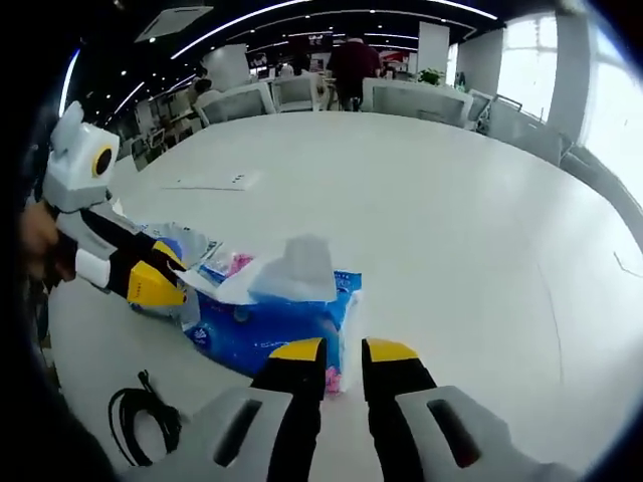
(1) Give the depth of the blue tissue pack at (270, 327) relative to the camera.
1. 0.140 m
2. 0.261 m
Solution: 1. 0.140 m
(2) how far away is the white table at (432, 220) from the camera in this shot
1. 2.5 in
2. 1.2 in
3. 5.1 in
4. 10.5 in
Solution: 4. 10.5 in
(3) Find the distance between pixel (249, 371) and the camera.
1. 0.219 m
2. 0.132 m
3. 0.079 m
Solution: 2. 0.132 m
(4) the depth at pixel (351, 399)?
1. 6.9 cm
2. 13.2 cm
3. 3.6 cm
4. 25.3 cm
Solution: 2. 13.2 cm
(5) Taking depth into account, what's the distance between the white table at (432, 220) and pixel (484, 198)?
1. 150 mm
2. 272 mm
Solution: 1. 150 mm
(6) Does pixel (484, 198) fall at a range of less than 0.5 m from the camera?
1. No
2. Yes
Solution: 2. Yes
